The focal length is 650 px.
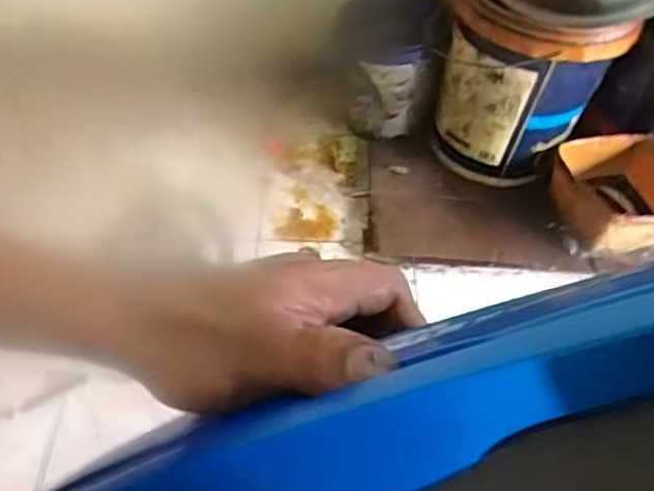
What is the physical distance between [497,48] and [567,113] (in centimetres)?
22.6

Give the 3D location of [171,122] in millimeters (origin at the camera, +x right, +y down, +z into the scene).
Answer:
(-450, -356, 1830)

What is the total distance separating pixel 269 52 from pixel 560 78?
827 millimetres

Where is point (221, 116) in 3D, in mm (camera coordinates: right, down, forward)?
(-298, -365, 1801)

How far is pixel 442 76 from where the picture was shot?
49.99 inches

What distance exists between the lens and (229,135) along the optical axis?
177.3 centimetres

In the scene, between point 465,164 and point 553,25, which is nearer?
point 553,25

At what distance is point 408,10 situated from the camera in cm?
146.1

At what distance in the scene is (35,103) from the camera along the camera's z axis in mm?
1785

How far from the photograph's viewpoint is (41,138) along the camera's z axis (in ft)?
6.10

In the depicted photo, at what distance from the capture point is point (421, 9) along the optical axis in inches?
56.97

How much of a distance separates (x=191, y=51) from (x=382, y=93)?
2.241ft

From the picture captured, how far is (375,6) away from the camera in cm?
147.8

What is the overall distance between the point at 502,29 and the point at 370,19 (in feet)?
1.54

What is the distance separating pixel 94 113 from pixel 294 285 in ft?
5.68

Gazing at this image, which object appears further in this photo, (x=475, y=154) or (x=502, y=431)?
(x=475, y=154)

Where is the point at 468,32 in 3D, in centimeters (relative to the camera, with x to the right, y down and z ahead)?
(23.9, -36.4, 112.4)

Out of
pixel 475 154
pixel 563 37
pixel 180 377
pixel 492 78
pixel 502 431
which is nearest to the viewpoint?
pixel 502 431

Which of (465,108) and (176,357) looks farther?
(465,108)

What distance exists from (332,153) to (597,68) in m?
0.53

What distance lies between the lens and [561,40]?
107.7cm

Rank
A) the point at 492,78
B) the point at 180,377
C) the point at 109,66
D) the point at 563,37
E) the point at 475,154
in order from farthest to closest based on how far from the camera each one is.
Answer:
the point at 109,66 → the point at 475,154 → the point at 492,78 → the point at 563,37 → the point at 180,377

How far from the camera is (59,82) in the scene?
174.0 centimetres
